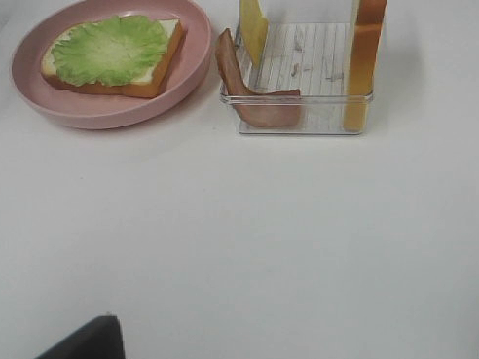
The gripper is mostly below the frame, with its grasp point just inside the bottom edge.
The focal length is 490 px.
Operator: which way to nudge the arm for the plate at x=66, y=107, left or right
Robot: left
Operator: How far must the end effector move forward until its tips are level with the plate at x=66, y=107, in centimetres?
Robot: 39
